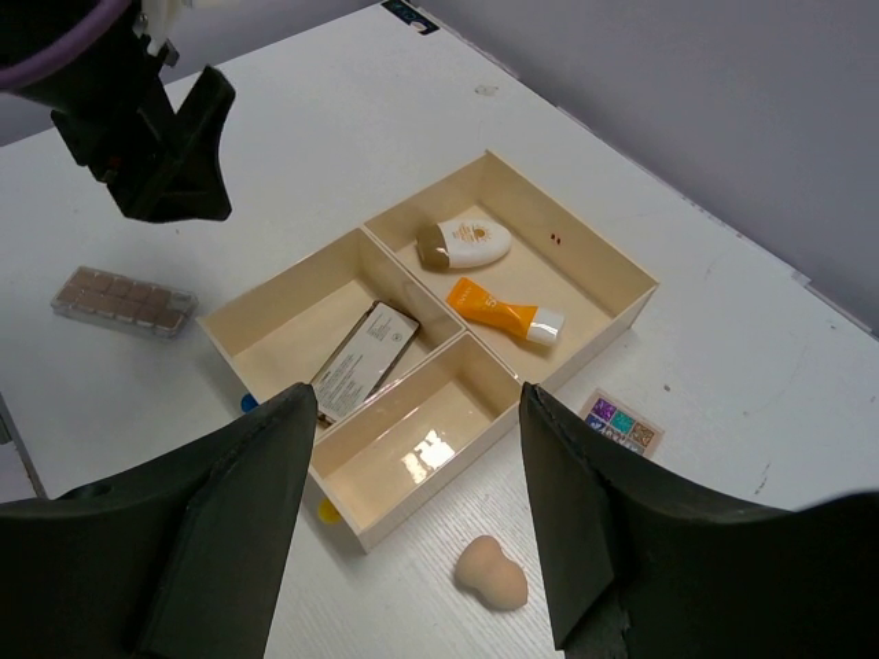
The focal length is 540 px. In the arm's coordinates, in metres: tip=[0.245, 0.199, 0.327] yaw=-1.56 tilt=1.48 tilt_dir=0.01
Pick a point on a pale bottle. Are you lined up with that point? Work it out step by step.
Pale bottle: at (467, 246)
Where the gripper would land, going straight down: (413, 586)
Offset right in the picture ~ 0.044 m
Offset up in the picture ~ 0.314 m
Picture right, in the arm's axes = (cos(yaw), sin(yaw)) = (cos(-1.56), sin(-1.56)) = (0.011, -1.000)
Picture up, in the arm's axes = (-sin(yaw), cos(yaw)) = (1.000, 0.011)
Move = offset right * picture right + offset up * picture up = 0.044 * (0.011, -1.000) + 0.314 * (1.000, 0.011) = (0.314, -0.041) m
Goal = tip + move = (0.245, 0.199) + (0.314, -0.041) = (0.559, 0.158) m
Distance to move = sqrt(0.314**2 + (-0.041)**2) = 0.317 m
Lined up (within 0.02 m)? 0.317 >= 0.02, so no
